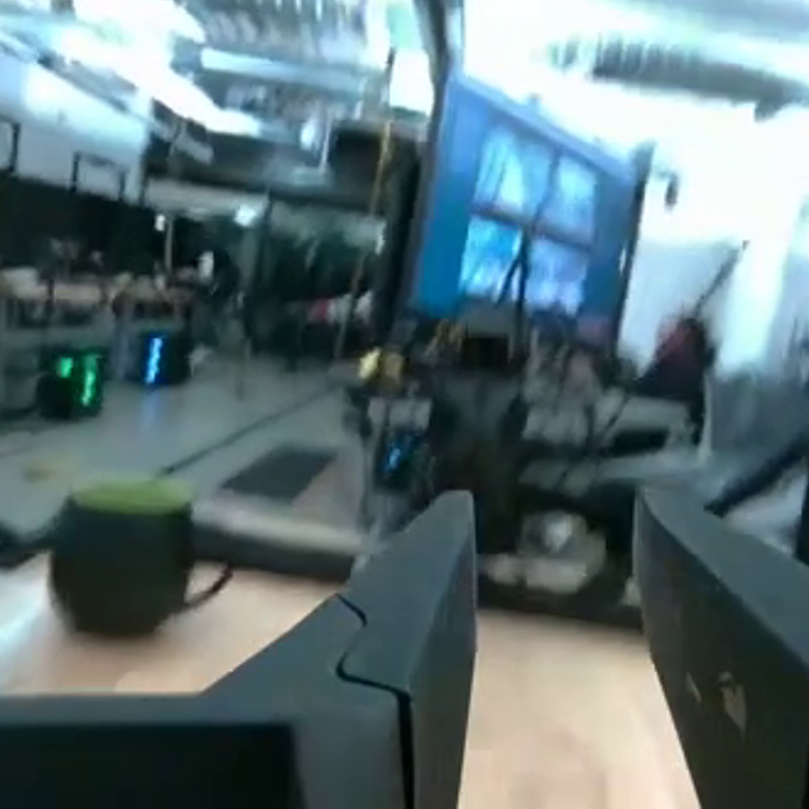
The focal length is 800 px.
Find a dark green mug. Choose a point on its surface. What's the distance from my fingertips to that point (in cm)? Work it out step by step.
Where the fingertips would meet: pixel (548, 514), depth ~ 11.0 cm
Dark green mug: pixel (121, 555), depth ~ 55.5 cm
Forward = object depth - fingertip depth = 55.5 - 11.0 = 44.5 cm
Right of the fingertips ~ -25.8 cm
Down from the fingertips ~ 10.7 cm
Distance = sqrt(forward**2 + right**2 + down**2) = sqrt(44.5**2 + (-25.8)**2 + 10.7**2) = 52.5 cm
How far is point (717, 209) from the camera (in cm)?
400.9
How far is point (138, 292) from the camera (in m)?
4.71
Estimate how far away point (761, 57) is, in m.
3.91
